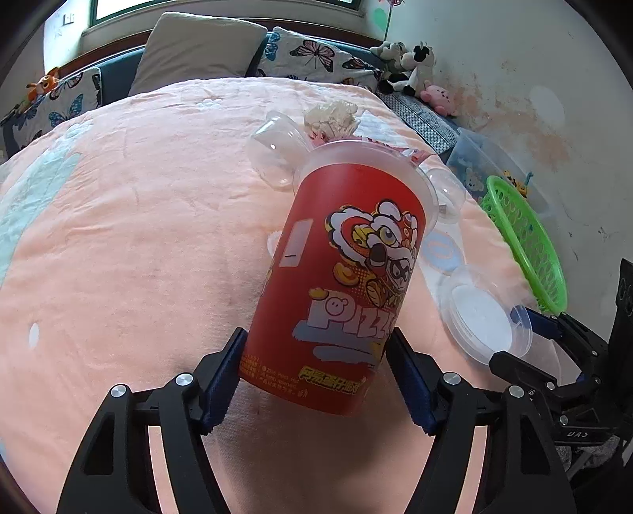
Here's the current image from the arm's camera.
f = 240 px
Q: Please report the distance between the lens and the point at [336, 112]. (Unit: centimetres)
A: Roughly 21.4 cm.
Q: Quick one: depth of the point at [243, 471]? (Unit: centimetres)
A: 9.0 cm, roughly.
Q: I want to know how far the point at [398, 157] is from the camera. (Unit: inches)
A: That's 4.2 in.
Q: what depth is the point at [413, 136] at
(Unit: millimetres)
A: It's 327 mm away.
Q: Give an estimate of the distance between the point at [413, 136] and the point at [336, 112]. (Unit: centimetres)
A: About 18.2 cm, straight-line.
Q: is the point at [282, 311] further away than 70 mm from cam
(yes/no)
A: Yes
